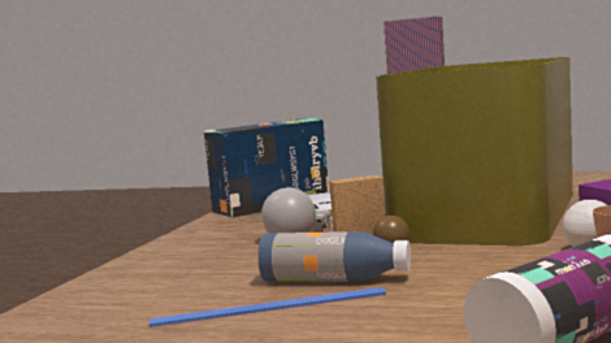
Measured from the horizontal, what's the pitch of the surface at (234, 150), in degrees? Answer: 90°
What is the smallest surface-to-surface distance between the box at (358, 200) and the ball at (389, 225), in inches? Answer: 0.6 in
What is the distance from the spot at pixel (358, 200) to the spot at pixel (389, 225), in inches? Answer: 2.3 in
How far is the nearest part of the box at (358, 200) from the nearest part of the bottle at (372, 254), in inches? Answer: 3.6 in
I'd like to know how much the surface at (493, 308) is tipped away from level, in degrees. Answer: 90°
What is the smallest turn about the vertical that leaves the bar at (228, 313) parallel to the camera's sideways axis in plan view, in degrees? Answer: 9°
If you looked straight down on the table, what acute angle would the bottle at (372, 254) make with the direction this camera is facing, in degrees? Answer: 73°
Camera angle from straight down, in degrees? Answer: 82°
